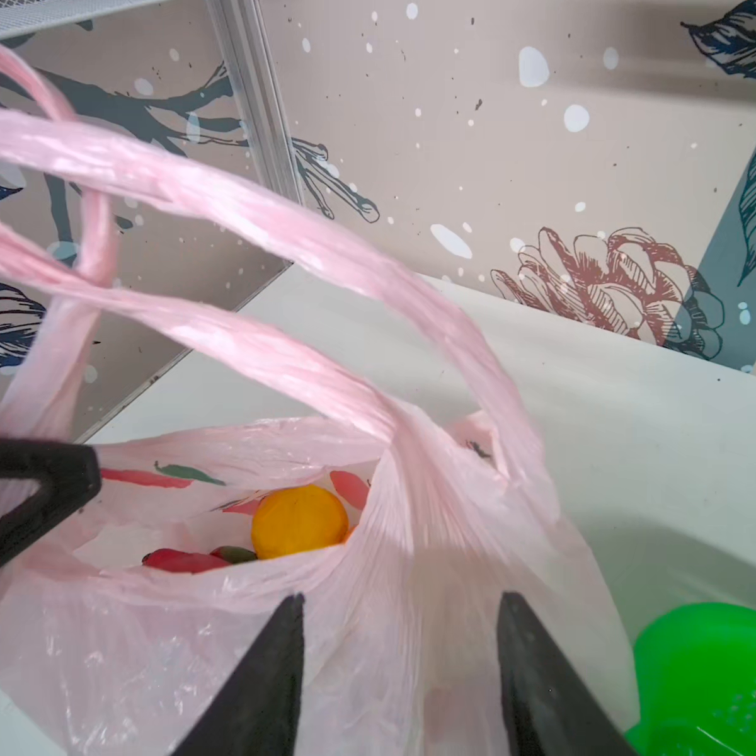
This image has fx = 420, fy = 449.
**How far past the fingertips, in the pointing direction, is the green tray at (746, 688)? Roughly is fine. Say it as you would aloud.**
Seventy-seven millimetres

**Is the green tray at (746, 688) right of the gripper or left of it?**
Right

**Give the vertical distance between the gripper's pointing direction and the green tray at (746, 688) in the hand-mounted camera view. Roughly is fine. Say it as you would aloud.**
Down: one hundred sixty-five millimetres

